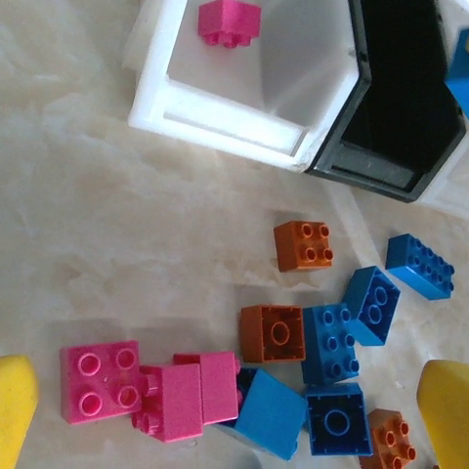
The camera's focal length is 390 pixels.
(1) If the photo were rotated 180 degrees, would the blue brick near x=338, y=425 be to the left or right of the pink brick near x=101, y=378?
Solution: left
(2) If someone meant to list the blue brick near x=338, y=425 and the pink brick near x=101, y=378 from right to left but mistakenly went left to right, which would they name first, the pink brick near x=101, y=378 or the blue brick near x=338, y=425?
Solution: the pink brick
